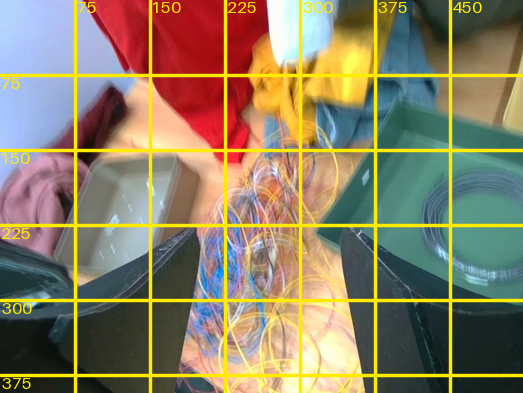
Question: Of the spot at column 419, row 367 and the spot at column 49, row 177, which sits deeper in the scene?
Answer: the spot at column 49, row 177

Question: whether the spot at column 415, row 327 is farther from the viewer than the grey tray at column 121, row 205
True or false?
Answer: false

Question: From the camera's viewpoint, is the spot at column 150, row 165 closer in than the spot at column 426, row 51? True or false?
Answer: false

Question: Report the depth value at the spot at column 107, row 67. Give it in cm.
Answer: 76.7 centimetres

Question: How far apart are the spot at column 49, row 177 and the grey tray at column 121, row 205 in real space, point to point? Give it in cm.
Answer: 13.2 centimetres

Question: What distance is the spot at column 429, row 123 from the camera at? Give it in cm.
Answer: 39.6 centimetres

